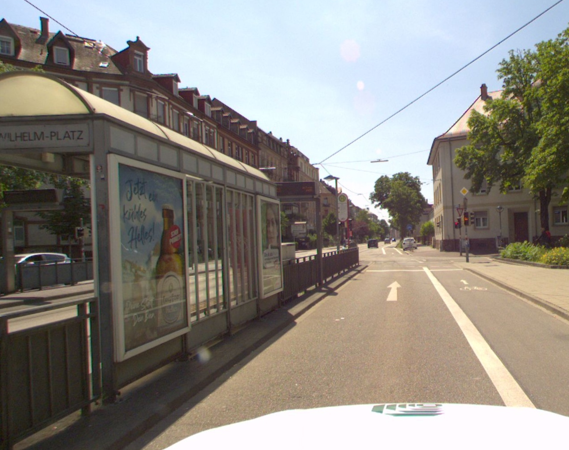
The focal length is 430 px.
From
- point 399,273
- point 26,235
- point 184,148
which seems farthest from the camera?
point 26,235

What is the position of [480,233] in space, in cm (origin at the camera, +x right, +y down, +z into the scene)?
(1733, 68, 3548)

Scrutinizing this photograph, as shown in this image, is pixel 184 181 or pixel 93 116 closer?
pixel 93 116

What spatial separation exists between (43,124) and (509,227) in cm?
3621

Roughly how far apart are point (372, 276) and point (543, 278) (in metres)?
7.22

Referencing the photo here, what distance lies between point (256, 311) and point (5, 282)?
36.6 feet

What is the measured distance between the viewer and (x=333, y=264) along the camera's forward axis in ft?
52.6

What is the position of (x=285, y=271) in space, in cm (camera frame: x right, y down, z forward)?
(11, 103, 996)

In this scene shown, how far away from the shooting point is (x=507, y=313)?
7690 mm

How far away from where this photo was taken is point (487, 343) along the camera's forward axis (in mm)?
5559

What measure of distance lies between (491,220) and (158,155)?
3527 centimetres

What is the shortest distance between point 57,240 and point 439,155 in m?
32.7

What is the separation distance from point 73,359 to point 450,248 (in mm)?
37030

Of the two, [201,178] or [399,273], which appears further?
[399,273]

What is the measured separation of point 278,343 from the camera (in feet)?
22.0

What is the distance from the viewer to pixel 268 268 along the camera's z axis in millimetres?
8581

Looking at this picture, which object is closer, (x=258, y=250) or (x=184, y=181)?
(x=184, y=181)

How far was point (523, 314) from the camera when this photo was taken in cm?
741

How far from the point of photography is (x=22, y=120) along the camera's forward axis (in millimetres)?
4958

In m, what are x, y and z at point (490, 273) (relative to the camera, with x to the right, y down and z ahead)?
(7.91, 1.84, 15.28)

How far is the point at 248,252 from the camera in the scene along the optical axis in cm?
780

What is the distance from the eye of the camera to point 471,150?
3039 centimetres

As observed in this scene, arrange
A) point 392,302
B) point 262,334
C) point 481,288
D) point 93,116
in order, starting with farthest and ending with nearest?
point 481,288 > point 392,302 > point 262,334 > point 93,116
